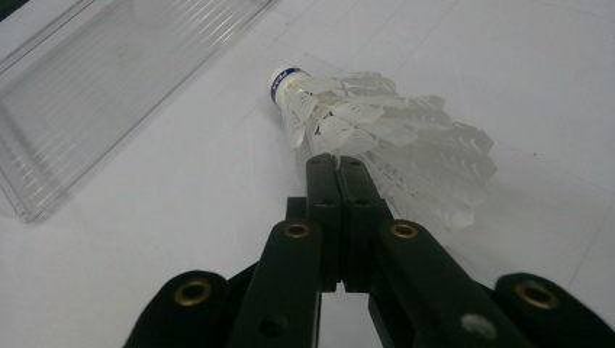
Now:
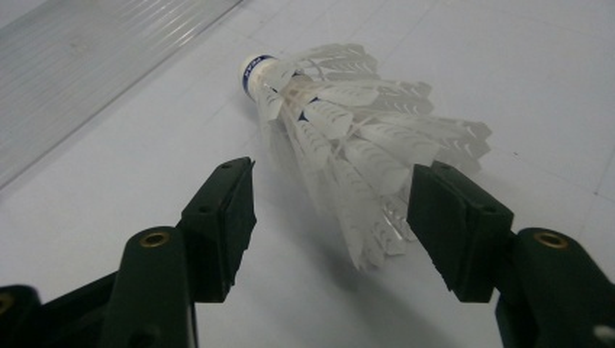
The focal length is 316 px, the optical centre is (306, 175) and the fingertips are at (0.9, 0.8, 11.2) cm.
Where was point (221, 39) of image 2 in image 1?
[250, 43]
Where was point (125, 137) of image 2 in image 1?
[168, 140]
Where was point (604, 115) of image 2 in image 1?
out of view
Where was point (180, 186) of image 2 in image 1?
[216, 186]
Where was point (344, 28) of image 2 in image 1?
[367, 27]
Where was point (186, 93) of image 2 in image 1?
[219, 98]
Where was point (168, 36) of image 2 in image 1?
[203, 42]
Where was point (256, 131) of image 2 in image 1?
[280, 135]
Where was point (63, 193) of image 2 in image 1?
[118, 191]
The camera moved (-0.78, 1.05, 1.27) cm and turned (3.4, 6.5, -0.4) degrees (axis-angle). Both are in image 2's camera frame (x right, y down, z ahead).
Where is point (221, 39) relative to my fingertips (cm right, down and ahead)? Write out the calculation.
Same point in image 1: (250, 43)
Lens distortion: small
Without the rotation = (250, 43) rotated by (-3.4, -6.5, 0.4) degrees = (215, 61)
Shift in y = 61 - 39 = 22 px
Pixels from centre = 61 - 175 = -114 px
Depth = (focal length * move down - pixels from centre * move ahead) / shift = (316 * 1.05 - (-114) * 1.27) / 22 = (331.8 - (-144.78)) / 22 = 476.58 / 22 = 21.7 cm
Right of the camera = (x - centre x) * depth / focal length = (221 - 306) * 21.7 / 316 = -5.8 cm
Down from the camera = (y - centre y) * depth / focal length = (39 - 175) * 21.7 / 316 = -9.3 cm
Offset = (right, down, depth) - fingertips = (-5.8, -9.3, 21.7) - (0.9, 0.8, 11.2) = (-6.7, -10.1, 10.5) cm
If I closed now, would that point be between the fingertips? no
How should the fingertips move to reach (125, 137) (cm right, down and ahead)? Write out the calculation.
Same point in image 1: (168, 140)
Lens distortion: small
Without the rotation = (168, 140) rotated by (-3.4, -6.5, 0.4) degrees = (124, 156)
Shift in y = 156 - 137 = 19 px
Pixels from centre = 156 - 175 = -19 px
Depth = (focal length * move down - pixels from centre * move ahead) / shift = (316 * 1.05 - (-19) * 1.27) / 19 = (331.8 - (-24.13)) / 19 = 355.93 / 19 = 18.7 cm
Right of the camera = (x - centre x) * depth / focal length = (125 - 306) * 18.7 / 316 = -10.7 cm
Down from the camera = (y - centre y) * depth / focal length = (137 - 175) * 18.7 / 316 = -2.2 cm
Offset = (right, down, depth) - fingertips = (-10.7, -2.2, 18.7) - (0.9, 0.8, 11.2) = (-11.6, -3.0, 7.5) cm
If I closed now, would that point be between the fingertips? no
